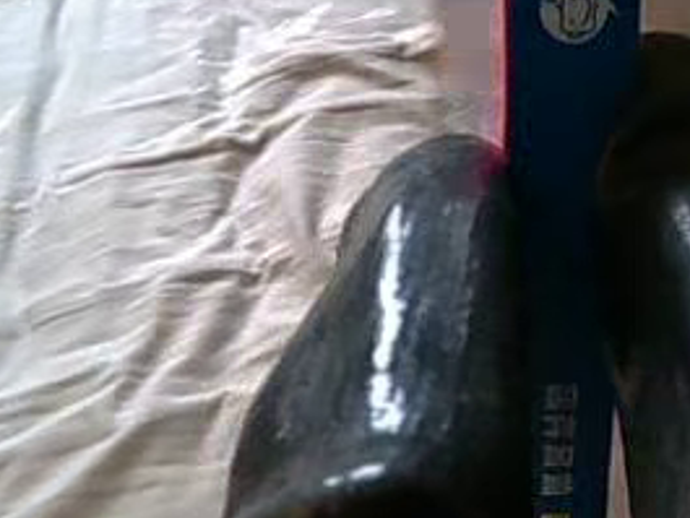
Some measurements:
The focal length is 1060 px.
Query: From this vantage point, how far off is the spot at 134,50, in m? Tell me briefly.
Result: In camera coordinates, the spot at 134,50 has a depth of 0.869 meters.
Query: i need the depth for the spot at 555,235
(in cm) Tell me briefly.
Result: Measured from the camera, the spot at 555,235 is 8.1 centimeters away.
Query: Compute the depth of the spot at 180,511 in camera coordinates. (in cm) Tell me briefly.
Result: In camera coordinates, the spot at 180,511 has a depth of 53.4 centimeters.
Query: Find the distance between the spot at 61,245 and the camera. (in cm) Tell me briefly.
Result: Looking through the camera, the spot at 61,245 is about 71.3 centimeters away.
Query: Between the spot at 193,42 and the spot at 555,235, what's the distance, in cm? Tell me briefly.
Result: distance from the spot at 193,42 to the spot at 555,235 is roughly 80.9 centimeters
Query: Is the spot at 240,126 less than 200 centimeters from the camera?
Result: yep
